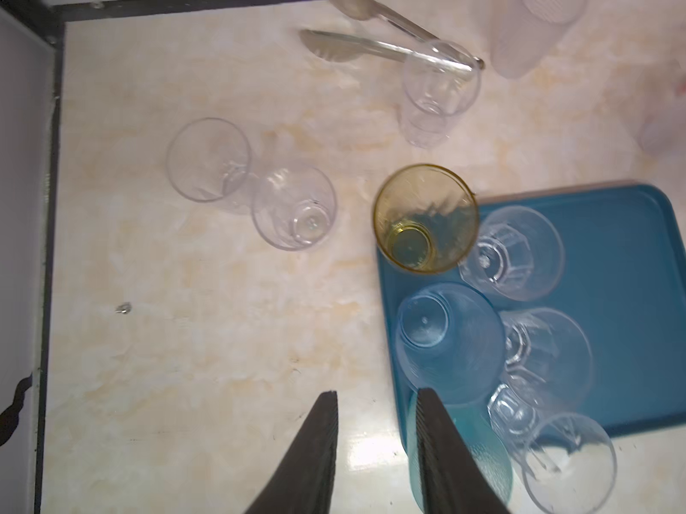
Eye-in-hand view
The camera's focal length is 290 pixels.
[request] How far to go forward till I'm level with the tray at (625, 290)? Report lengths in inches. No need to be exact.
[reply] Still 9 in.
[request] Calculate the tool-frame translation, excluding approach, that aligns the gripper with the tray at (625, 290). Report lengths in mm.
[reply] You'd move 309 mm to the right and 116 mm down.
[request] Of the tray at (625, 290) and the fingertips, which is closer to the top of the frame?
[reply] The tray at (625, 290) is closer to the top edge than the fingertips.
